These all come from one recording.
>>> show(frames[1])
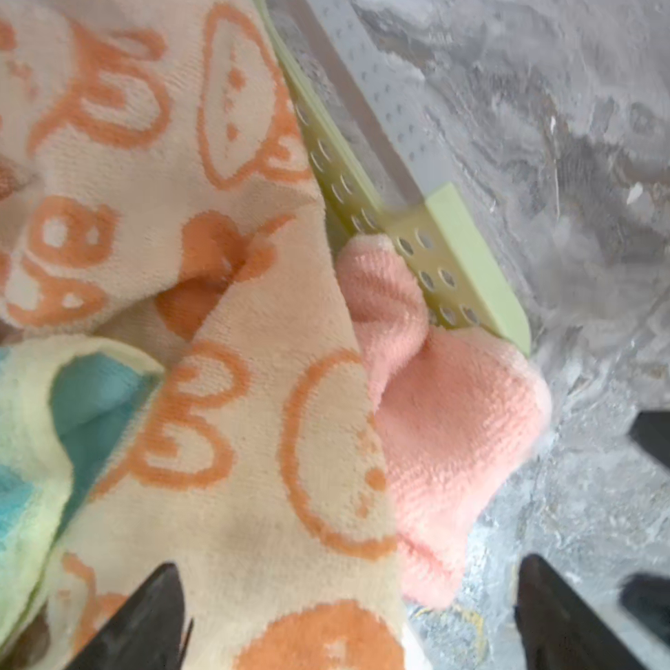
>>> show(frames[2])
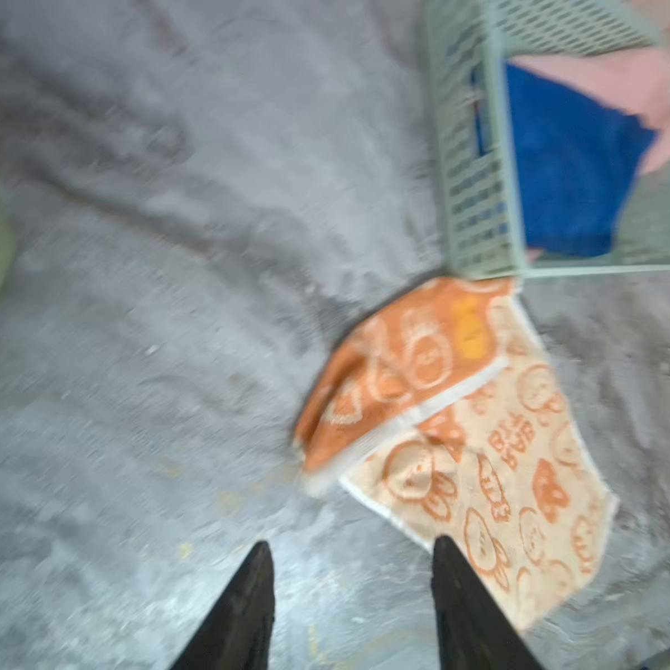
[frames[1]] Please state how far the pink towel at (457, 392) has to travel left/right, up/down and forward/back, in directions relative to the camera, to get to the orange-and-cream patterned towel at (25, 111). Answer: 0.107 m left; 0.066 m up; 0.046 m back
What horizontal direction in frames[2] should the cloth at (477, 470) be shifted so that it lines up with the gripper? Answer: left
